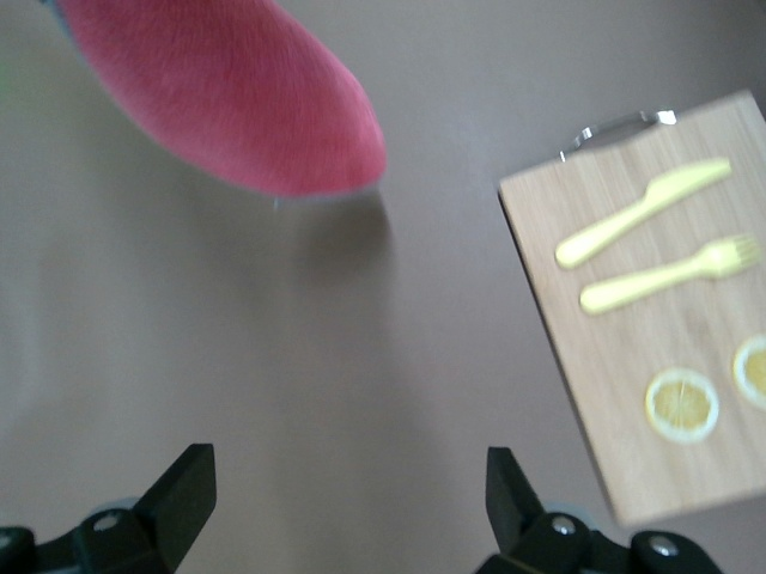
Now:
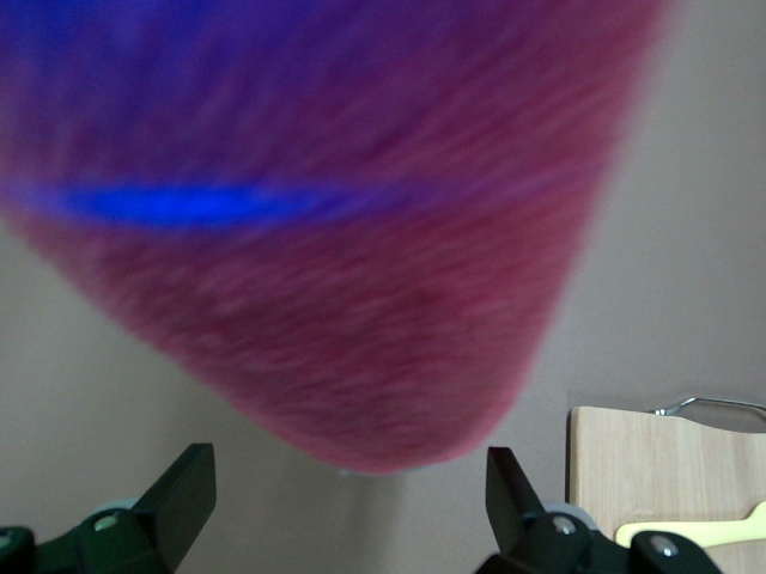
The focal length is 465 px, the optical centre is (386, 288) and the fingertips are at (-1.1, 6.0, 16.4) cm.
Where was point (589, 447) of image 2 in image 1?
[516, 206]
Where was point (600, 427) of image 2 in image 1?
[520, 189]
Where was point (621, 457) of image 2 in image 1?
[542, 201]
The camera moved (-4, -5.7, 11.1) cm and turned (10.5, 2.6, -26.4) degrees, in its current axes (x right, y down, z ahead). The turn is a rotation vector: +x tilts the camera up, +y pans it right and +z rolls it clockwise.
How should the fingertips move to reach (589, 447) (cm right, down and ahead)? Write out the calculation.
Match in image 1: (516, 206)
Lens distortion: small
Without the rotation = (516, 206) rotated by (-10.5, -2.6, 26.4) degrees = (497, 350)
Disparity in y = 350 − 447 = -97 px
Pixels from centre = 350 − 288 = 62 px
Depth = (focal length × move down − pixels from centre × move ahead) ÷ disparity = (465 × (-5.7) − 62 × 11.1) ÷ (-97) = (-2650.5 − 688.2) ÷ (-97) = -3338.7 ÷ (-97) = 34.4 cm
Right of the camera ≈ 15.2 cm
Down from the camera ≈ 11.9 cm
Offset = (right, down, depth) − fingertips = (15.2, 11.9, 34.4) − (-1.1, 6.0, 16.4) = (16.3, 5.9, 18.0) cm
Would closing now pinch that exact spot? no
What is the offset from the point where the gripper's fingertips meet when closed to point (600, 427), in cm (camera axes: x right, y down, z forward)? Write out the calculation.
Match in image 1: (520, 189)
Lens distortion: small
Without the rotation = (520, 189) rotated by (-10.5, -2.6, 26.4) degrees = (507, 337)
Disparity in x = 507 − 600 = -93 px
Pixels from centre = 507 − 386 = 121 px
Depth = (focal length × move right − pixels from centre × move ahead) ÷ disparity = (465 × (-4) − 121 × 11.1) ÷ (-93) = (-1860 − 1343.1) ÷ (-93) = -3203.1 ÷ (-93) = 34.4 cm
Right of the camera ≈ 16.0 cm
Down from the camera ≈ 10.4 cm
Offset = (right, down, depth) − fingertips = (16.0, 10.4, 34.4) − (-1.1, 6.0, 16.4) = (17.1, 4.4, 18.0) cm
Would closing now pinch that exact spot? no
